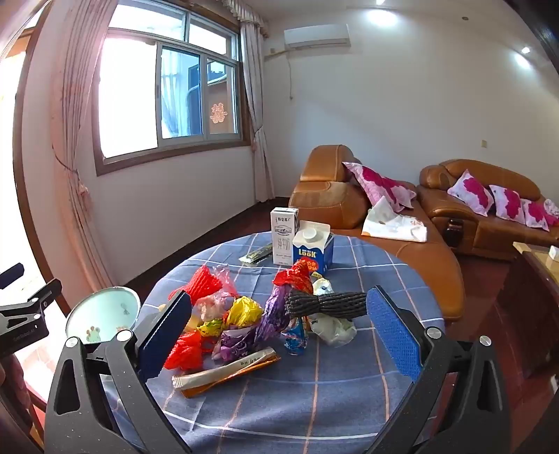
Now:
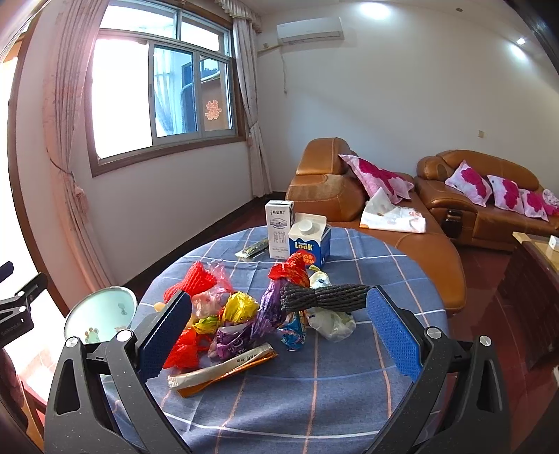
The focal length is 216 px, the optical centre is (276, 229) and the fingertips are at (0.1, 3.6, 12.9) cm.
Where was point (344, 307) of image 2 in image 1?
[346, 314]
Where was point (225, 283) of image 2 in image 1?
[230, 288]
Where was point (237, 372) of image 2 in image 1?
[240, 374]
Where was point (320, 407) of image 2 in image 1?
[321, 410]
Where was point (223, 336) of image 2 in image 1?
[227, 339]
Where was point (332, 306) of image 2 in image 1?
[335, 312]
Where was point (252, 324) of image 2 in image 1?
[256, 328]
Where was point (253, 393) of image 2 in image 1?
[255, 395]
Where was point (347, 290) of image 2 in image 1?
[349, 298]
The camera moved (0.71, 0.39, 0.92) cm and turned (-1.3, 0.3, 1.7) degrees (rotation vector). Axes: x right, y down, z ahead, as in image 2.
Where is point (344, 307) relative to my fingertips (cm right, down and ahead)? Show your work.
Match in image 1: (346, 314)
Lens distortion: small
Without the rotation = (346, 314) rotated by (1.3, -0.3, -1.7) degrees = (347, 306)
Parallax in x = 347 - 344 = 3 px, too small to triangulate
Depth ≈ 26.2 cm
Right of the camera ≈ 9.0 cm
Down from the camera ≈ 10.3 cm
Offset = (right, down, depth) - fingertips = (9.0, 10.3, 26.2) - (0.1, 3.6, 12.9) = (8.9, 6.7, 13.3) cm
Between the fingers? no
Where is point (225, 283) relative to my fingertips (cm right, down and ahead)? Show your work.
Match in image 1: (230, 288)
Lens distortion: small
Without the rotation = (230, 288) rotated by (1.3, -0.3, -1.7) degrees = (231, 284)
Parallax in x = 231 - 225 = 6 px, too small to triangulate
Depth ≈ 36.2 cm
Right of the camera ≈ -8.9 cm
Down from the camera ≈ 9.5 cm
Offset = (right, down, depth) - fingertips = (-8.9, 9.5, 36.2) - (0.1, 3.6, 12.9) = (-9.0, 5.9, 23.3) cm
Between the fingers? no
